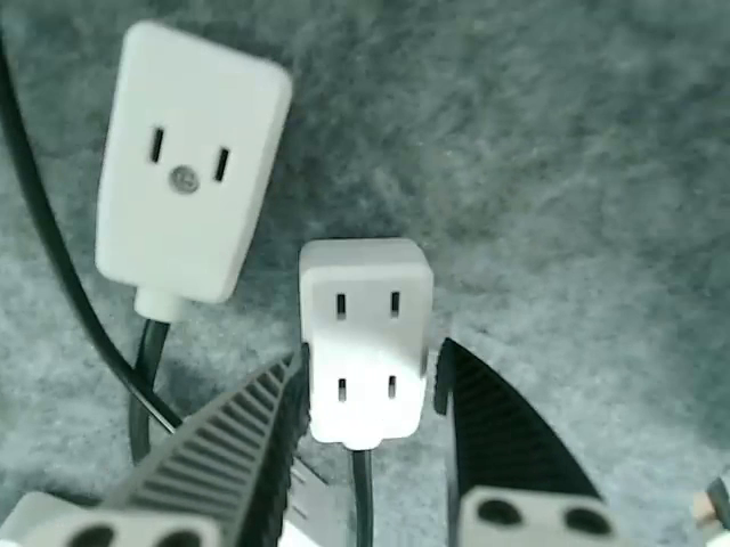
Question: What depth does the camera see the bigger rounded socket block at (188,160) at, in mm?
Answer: Approx. 106 mm.

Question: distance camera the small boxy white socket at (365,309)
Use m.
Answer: Approx. 0.118 m.

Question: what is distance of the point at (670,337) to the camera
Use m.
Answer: Approx. 0.156 m.

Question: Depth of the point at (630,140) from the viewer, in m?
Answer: Approx. 0.125 m.

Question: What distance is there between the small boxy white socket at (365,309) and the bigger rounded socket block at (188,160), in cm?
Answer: Approx. 5.0 cm.

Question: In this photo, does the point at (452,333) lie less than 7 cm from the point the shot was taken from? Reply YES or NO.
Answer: NO.

